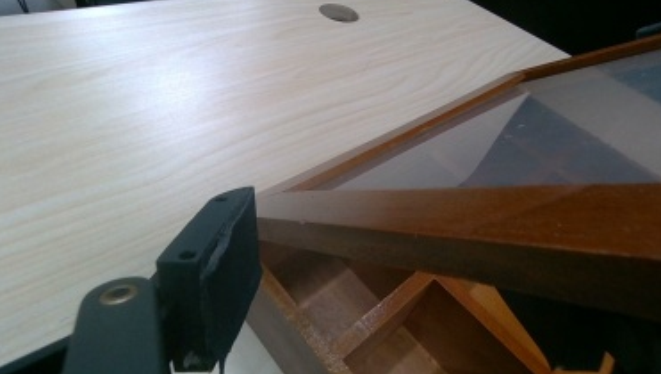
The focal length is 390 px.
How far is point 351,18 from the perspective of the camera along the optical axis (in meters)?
0.460

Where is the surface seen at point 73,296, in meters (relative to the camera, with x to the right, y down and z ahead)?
(-0.123, 0.053, 0.184)

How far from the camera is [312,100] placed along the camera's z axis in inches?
13.01

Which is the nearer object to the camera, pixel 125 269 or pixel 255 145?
pixel 125 269

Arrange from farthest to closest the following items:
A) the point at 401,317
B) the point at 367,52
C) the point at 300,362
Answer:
1. the point at 367,52
2. the point at 401,317
3. the point at 300,362

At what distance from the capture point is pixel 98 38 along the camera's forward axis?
0.336 meters

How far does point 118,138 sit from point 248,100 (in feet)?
0.330

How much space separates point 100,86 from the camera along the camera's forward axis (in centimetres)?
29.2

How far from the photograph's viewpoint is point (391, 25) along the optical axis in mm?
468

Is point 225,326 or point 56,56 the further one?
point 56,56

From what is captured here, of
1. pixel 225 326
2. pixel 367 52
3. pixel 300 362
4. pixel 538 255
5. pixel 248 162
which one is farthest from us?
pixel 367 52

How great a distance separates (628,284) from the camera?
5.2 cm

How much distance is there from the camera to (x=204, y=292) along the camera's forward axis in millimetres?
73

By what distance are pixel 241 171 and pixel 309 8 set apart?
0.938 ft

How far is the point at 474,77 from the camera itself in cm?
41.8

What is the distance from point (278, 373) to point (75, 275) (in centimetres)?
11.2

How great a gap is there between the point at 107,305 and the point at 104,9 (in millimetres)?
400

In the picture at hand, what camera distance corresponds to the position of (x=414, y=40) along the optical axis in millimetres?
454

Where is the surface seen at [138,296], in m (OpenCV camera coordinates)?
(-0.034, 0.020, 0.069)

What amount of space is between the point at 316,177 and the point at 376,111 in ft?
0.538

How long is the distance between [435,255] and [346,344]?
0.249ft

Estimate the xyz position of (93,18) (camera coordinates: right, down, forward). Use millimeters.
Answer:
(-218, -155, 355)

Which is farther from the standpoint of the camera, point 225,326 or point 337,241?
point 337,241
